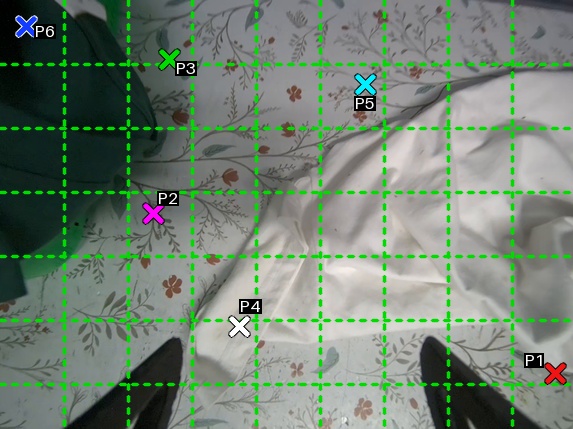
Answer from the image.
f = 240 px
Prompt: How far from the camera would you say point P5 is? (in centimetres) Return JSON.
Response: {"answer_cm": 26.4}

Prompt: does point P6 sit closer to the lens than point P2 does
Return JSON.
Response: {"answer": true}

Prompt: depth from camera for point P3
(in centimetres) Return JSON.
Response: {"answer_cm": 25.2}

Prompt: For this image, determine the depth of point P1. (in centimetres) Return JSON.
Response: {"answer_cm": 22.5}

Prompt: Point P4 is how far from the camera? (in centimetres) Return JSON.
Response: {"answer_cm": 20.6}

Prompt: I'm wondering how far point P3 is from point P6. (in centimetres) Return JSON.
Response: {"answer_cm": 13.2}

